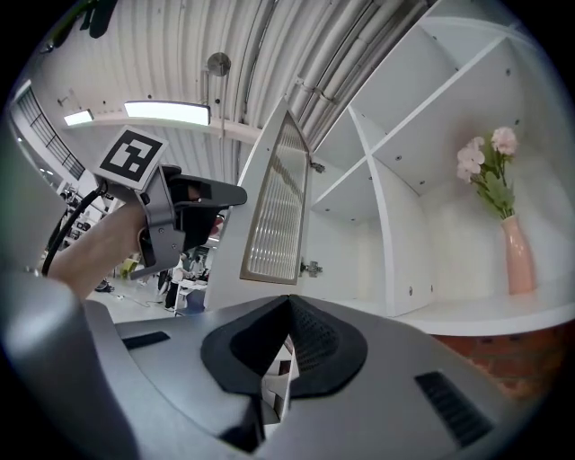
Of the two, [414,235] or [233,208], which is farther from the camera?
[414,235]

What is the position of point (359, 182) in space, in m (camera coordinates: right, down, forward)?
(0.191, -0.126, 0.331)

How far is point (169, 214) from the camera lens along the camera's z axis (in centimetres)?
10.9

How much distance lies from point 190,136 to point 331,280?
7.916 ft

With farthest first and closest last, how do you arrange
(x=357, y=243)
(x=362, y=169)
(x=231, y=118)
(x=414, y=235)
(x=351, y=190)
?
(x=231, y=118), (x=357, y=243), (x=351, y=190), (x=362, y=169), (x=414, y=235)

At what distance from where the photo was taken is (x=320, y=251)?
450mm

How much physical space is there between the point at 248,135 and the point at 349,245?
1555mm

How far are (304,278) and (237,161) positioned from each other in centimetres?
214.7

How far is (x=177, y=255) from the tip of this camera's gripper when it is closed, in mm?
121

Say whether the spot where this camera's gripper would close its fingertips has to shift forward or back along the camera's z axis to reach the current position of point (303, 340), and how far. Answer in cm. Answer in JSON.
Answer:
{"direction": "back", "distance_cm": 2.7}

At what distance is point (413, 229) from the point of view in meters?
0.22

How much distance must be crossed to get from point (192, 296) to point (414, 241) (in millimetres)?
3048

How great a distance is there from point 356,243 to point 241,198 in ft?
1.59

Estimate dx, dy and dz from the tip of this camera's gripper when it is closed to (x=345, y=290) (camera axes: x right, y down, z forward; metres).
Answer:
(0.207, 0.164, 0.330)

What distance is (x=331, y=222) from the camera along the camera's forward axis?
1.654 ft

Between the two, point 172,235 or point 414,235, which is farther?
point 414,235

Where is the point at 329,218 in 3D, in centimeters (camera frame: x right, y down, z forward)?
(15.5, -4.1, 50.7)

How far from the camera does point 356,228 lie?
53.9 centimetres

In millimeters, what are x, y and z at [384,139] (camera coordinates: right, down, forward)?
(194, -183, 213)

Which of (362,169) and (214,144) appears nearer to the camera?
(362,169)

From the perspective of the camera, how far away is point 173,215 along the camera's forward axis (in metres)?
0.11

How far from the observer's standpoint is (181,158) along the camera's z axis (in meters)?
1.86

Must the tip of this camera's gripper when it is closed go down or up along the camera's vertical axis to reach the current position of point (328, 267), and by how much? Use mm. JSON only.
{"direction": "down", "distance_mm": 75}

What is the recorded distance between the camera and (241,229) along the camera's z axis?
19.8 centimetres

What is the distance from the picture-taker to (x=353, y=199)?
400 mm

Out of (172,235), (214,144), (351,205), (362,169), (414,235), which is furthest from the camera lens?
(214,144)

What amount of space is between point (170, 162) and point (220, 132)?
1.63 metres
